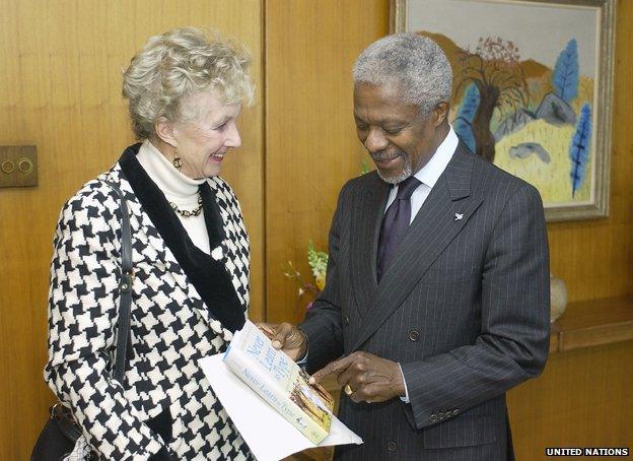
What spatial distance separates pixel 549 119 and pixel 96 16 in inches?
81.4

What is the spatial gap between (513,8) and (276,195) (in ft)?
4.41

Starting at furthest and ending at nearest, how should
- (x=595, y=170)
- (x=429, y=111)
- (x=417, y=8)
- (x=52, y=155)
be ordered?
(x=595, y=170), (x=417, y=8), (x=52, y=155), (x=429, y=111)

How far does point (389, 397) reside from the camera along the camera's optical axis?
189 centimetres

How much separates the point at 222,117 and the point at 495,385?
3.10ft

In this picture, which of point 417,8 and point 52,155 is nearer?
point 52,155

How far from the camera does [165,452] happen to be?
1926 mm

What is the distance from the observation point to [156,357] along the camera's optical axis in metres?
1.94

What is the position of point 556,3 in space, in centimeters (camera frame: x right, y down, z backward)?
(106, -100, -359)

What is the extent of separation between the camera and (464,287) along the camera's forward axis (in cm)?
193

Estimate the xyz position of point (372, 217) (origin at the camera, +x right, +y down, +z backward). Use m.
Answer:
(0.15, -0.03, -2.13)

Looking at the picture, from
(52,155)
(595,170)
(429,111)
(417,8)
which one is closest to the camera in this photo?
(429,111)

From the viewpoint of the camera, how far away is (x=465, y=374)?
6.19ft

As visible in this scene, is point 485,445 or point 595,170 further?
point 595,170

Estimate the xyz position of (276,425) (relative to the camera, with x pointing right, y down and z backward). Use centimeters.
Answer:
(-9, 44, -181)

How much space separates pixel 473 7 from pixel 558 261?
4.19 feet

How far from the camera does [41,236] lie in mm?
2656

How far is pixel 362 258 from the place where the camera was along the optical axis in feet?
6.85

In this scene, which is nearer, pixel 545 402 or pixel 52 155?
pixel 52 155

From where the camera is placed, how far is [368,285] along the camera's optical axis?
2035 mm

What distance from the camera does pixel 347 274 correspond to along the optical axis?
215 centimetres

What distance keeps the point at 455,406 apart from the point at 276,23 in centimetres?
168

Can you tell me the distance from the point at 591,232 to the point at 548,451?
111cm
